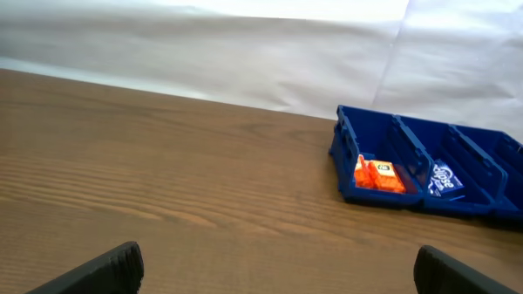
Approach-axis distance from fingertips to the distant tray at (343, 149), please. Give it in inches. Reply in plain English.

Approx. 12.2 inches.

how far is the distant tray at (343, 149) off the gripper centerline, left or right? Give it in inches. Reply in plain English.

It comes to 3.3 inches to the right.

